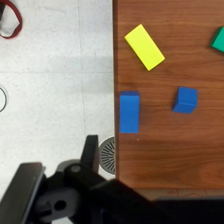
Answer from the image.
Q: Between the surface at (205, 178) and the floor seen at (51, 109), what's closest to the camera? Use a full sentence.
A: From the camera's viewpoint, the closer of the surface at (205, 178) and the floor seen at (51, 109) is the surface at (205, 178).
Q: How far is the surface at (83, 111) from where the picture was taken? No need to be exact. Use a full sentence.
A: The surface at (83, 111) is at a depth of 1176 mm.
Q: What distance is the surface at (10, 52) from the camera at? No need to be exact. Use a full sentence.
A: The z-distance from the camera to the surface at (10, 52) is 1118 mm.
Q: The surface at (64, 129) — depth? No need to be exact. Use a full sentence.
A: In camera coordinates, the surface at (64, 129) has a depth of 1213 mm.
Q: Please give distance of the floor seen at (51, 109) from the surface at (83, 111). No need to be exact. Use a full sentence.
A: distance from the floor seen at (51, 109) to the surface at (83, 111) is roughly 153 mm
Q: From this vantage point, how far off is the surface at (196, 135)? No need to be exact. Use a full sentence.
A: The camera sees the surface at (196, 135) at a depth of 393 mm.
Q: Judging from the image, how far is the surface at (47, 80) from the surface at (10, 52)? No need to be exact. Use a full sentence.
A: From the surface at (47, 80) to the surface at (10, 52) it is 199 mm.
